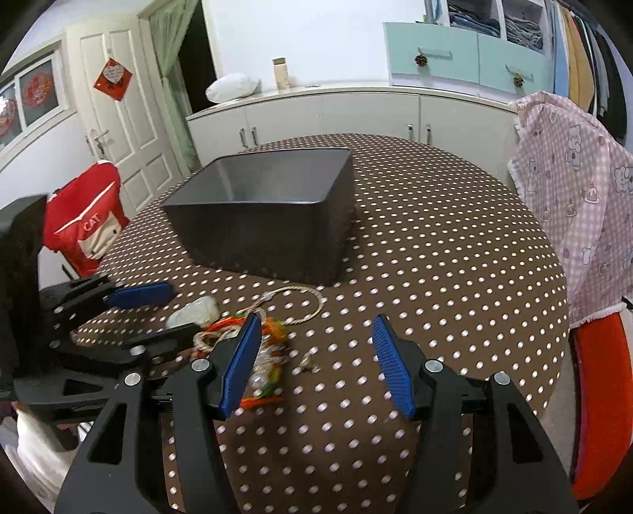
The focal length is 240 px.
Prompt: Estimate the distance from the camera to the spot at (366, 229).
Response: roughly 21.2 cm

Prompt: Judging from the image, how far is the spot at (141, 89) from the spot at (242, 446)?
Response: roughly 236.2 cm

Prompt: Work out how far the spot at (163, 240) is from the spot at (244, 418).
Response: roughly 22.8 cm

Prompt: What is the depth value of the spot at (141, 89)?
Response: roughly 125.7 cm

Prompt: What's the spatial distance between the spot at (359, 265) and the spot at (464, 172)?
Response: roughly 23.0 cm

